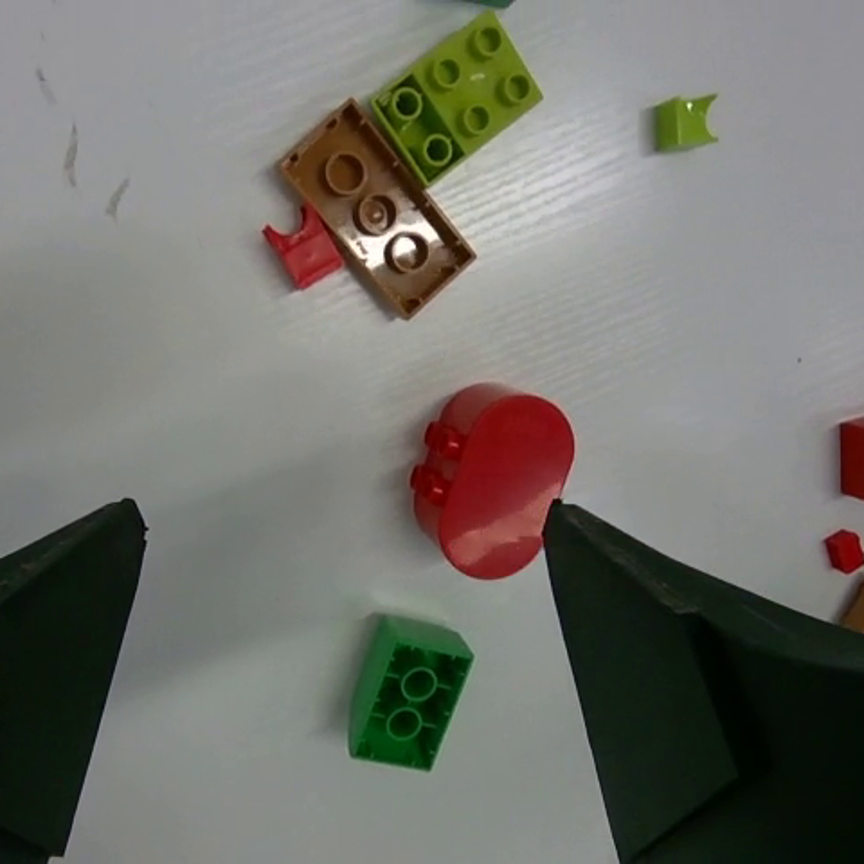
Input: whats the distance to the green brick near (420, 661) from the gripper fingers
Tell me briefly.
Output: My estimate: 11.9 cm.
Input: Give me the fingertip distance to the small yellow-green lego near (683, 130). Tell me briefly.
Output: 19.0 cm from the fingertips.
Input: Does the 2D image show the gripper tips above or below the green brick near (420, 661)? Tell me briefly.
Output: The gripper tips appear above the green brick near (420, 661) in the 2D image.
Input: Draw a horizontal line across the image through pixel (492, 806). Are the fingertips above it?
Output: Yes.
